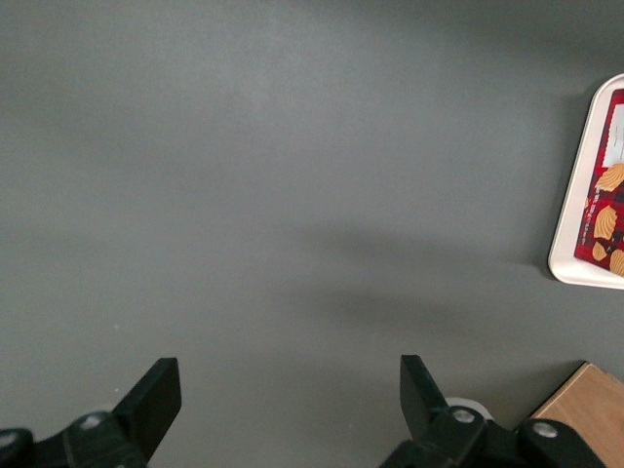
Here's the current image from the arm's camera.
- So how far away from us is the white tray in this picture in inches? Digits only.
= 20.2
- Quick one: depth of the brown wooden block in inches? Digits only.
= 20.2
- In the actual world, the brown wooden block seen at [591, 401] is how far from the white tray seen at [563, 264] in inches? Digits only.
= 7.5
